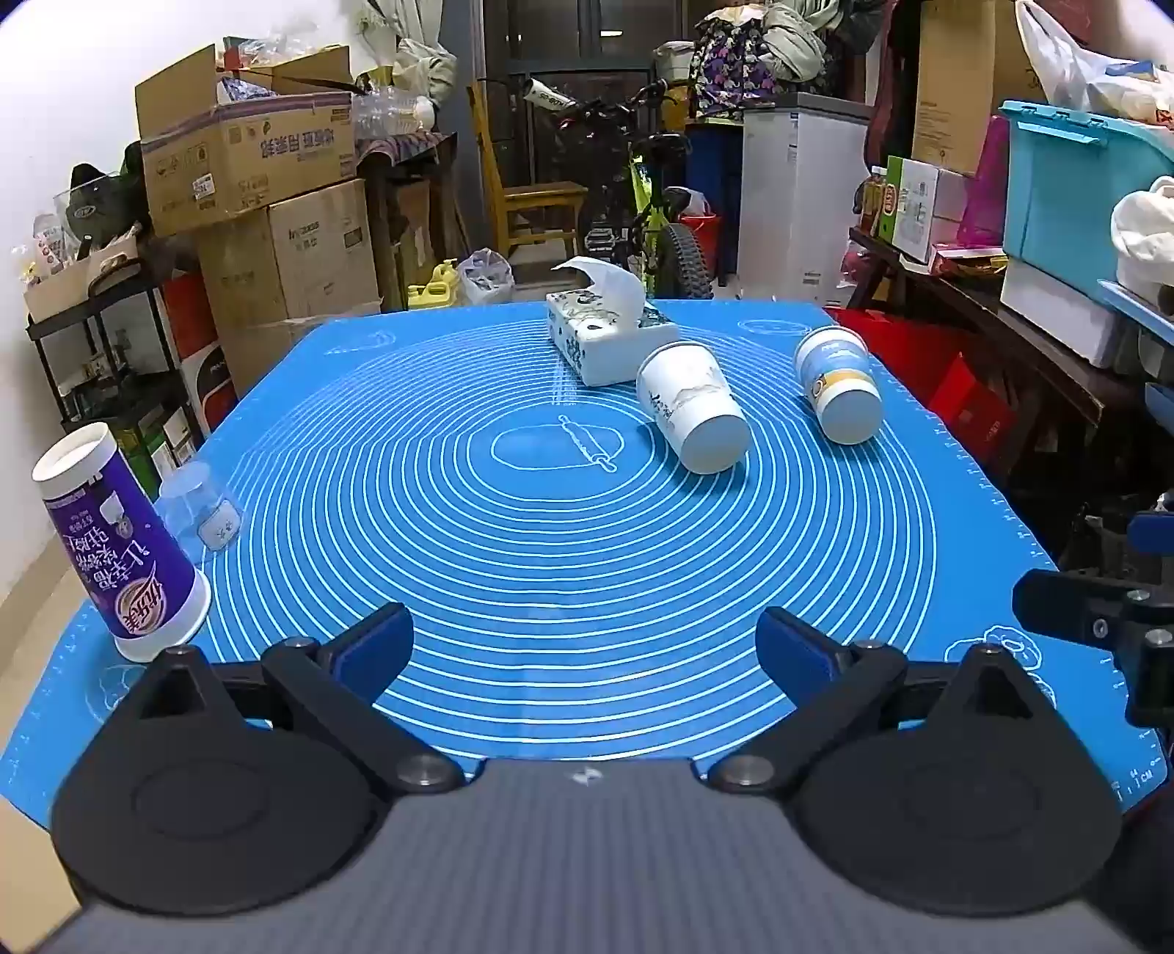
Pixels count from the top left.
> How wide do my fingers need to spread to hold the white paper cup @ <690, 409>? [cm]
around 5.4 centimetres
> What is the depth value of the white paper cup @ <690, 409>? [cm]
around 33.6 centimetres
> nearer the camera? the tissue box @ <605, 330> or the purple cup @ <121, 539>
the purple cup
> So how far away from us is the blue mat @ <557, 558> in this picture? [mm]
around 300 millimetres
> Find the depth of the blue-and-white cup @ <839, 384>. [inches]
around 14.2 inches
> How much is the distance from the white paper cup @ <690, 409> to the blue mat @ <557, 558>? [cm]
around 12.4 centimetres
